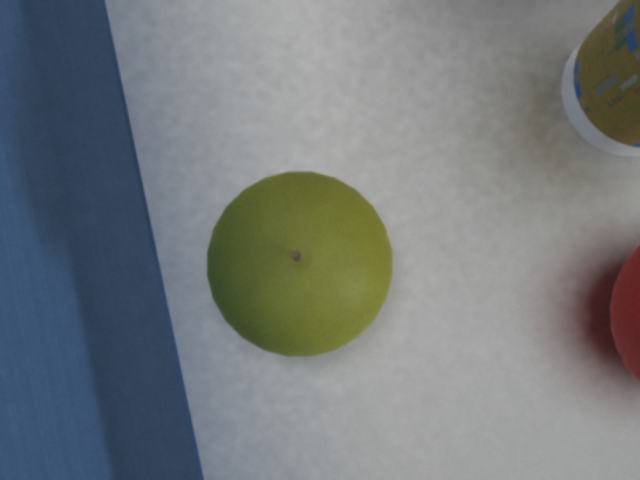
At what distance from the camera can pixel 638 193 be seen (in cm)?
30.5

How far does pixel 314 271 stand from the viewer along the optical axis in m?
0.246

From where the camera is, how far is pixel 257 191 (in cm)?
25.9

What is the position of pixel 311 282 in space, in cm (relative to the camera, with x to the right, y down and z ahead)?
(-0.3, 1.3, 24.6)

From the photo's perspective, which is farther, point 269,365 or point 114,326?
point 114,326

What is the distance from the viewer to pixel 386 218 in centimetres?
30.5

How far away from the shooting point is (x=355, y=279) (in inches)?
9.85

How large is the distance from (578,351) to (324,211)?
0.116 m

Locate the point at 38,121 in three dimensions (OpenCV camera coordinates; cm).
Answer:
(-11.1, -4.7, 32.2)

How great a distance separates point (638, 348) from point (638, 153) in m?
0.082

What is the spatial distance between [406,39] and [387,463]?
15.8 centimetres

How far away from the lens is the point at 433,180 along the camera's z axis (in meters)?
0.306

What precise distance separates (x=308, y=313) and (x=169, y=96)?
0.366ft

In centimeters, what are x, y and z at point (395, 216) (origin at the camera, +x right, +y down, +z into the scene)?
(2.8, -0.9, 30.5)

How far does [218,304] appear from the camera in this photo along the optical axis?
26.5 cm

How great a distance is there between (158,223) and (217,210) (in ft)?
0.074

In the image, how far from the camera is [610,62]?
25.8 centimetres

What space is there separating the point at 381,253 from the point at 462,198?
0.199ft

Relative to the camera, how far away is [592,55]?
273mm
